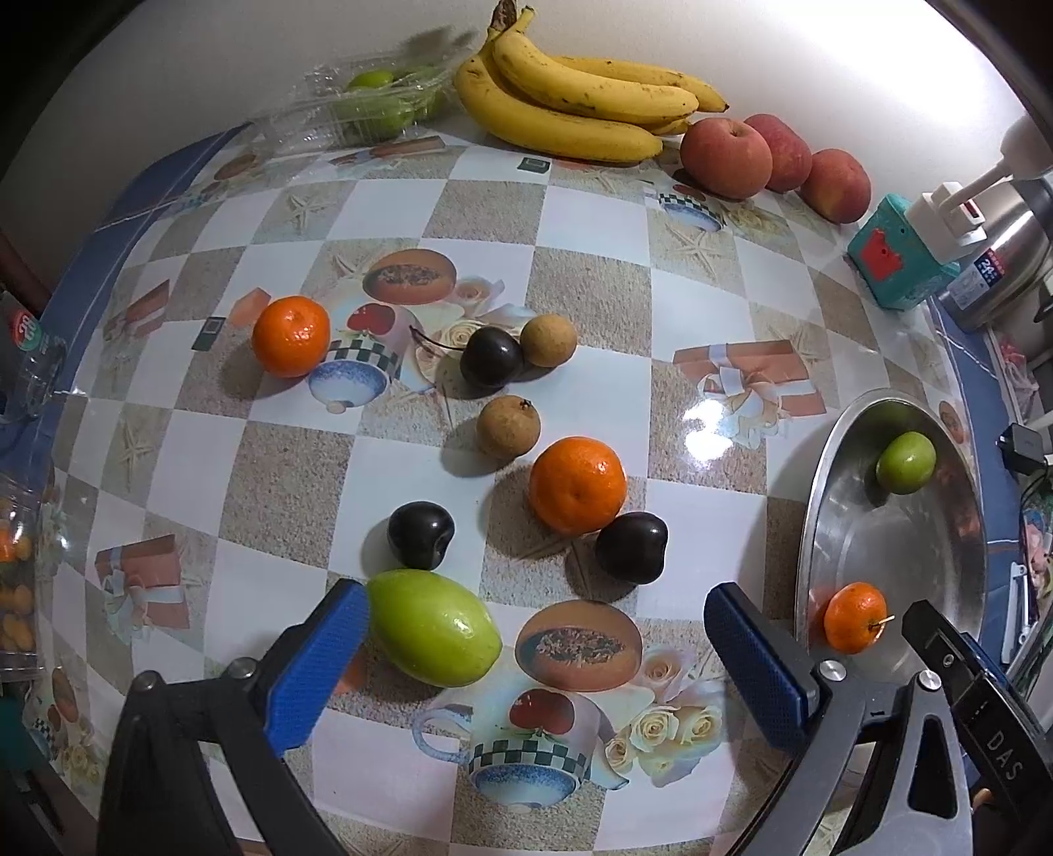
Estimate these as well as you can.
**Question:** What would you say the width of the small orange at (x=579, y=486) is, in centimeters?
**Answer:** 3.7 centimeters.

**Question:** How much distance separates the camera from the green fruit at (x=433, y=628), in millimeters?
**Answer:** 121 millimeters.

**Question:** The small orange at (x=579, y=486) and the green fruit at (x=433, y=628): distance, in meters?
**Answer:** 0.070 meters.

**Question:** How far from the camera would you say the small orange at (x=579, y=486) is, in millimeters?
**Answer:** 142 millimeters.

